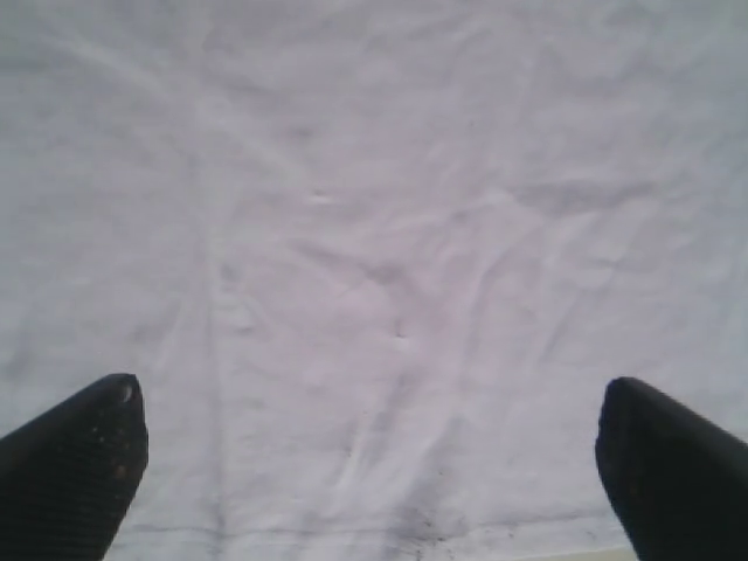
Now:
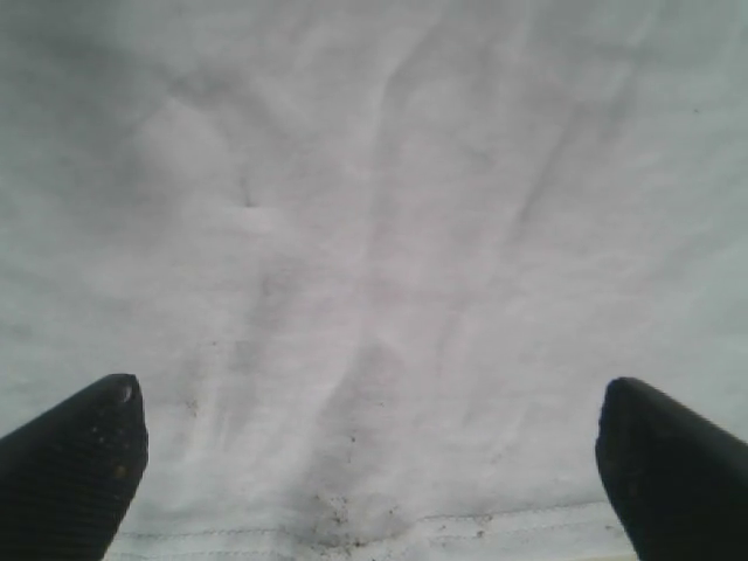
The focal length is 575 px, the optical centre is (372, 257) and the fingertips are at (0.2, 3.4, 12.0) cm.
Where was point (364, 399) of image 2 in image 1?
[450, 449]
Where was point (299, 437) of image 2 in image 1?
[409, 472]
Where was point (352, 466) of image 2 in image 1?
[439, 490]
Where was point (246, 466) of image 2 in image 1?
[373, 489]
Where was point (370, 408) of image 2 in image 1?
[453, 454]
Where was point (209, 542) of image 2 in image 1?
[344, 538]
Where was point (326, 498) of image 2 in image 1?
[422, 510]
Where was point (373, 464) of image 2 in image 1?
[452, 489]
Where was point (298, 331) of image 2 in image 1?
[416, 407]
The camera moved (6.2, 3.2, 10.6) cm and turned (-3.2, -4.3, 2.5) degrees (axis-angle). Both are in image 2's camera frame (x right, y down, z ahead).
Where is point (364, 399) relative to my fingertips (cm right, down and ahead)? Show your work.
In image 1: (450, 449)
Lens distortion: small
Without the rotation = (450, 449) rotated by (3.2, 4.3, -2.5) degrees = (500, 412)
Parallax in x = 500 - 364 = 136 px
Pixels from centre = 500 - 372 = 128 px
Depth = (focal length · move right - pixels from centre · move ahead) / parallax = (575 · 6.2 - 128 · 10.6) / 136 = (3565 - 1356.8) / 136 = 2208.2 / 136 = 16.2 cm
Right of the camera = (x - centre x) · depth / focal length = (364 - 372) · 16.2 / 575 = -0.2 cm
Down from the camera = (y - centre y) · depth / focal length = (399 - 257) · 16.2 / 575 = 4.0 cm
Offset = (right, down, depth) - fingertips = (-0.2, 4.0, 16.2) - (0.2, 3.4, 12.0) = (-0.4, 0.6, 4.2) cm
Would the fingertips close on that exact spot? no
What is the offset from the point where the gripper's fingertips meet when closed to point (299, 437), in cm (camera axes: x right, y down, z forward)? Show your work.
In image 1: (409, 472)
Lens distortion: small
Without the rotation = (409, 472) rotated by (3.2, 4.3, -2.5) degrees = (460, 435)
Parallax in x = 460 - 299 = 161 px
Pixels from centre = 460 - 372 = 88 px
Depth = (focal length · move right - pixels from centre · move ahead) / parallax = (575 · 6.2 - 88 · 10.6) / 161 = (3565 - 932.8) / 161 = 2632.2 / 161 = 16.3 cm
Right of the camera = (x - centre x) · depth / focal length = (299 - 372) · 16.3 / 575 = -2.1 cm
Down from the camera = (y - centre y) · depth / focal length = (437 - 257) · 16.3 / 575 = 5.1 cm
Offset = (right, down, depth) - fingertips = (-2.1, 5.1, 16.3) - (0.2, 3.4, 12.0) = (-2.3, 1.7, 4.3) cm
Would the fingertips close on that exact spot? no
